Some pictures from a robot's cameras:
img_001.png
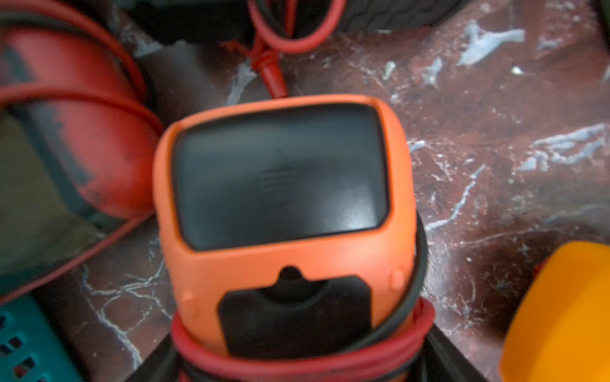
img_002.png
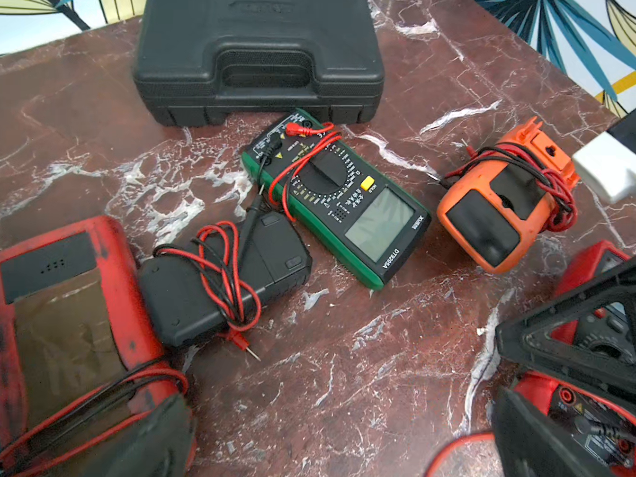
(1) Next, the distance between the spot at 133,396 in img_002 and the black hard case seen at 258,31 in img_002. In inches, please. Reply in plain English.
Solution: Looks like 11.8 in.
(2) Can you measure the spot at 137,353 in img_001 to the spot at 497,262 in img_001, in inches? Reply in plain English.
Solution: About 7.4 in.
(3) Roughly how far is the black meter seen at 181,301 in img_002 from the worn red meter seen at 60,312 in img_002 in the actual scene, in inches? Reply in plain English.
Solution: Straight line: 3.0 in.
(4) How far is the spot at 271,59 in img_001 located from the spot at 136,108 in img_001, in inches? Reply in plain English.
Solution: Straight line: 1.9 in.
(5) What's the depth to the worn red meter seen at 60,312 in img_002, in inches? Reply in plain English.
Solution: Approximately 9.0 in.
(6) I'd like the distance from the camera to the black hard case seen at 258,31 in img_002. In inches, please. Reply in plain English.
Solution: That's 12.1 in.
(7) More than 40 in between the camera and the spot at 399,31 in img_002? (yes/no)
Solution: no
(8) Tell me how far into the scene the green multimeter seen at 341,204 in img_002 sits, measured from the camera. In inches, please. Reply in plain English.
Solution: 10.9 in from the camera.
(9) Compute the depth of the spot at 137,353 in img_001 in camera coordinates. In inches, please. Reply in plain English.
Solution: That's 4.5 in.
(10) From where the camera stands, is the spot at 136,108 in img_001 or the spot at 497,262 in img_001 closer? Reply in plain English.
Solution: The spot at 136,108 in img_001 is in front.
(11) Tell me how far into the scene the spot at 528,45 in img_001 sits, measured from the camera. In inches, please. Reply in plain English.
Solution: Roughly 3.4 in from the viewpoint.
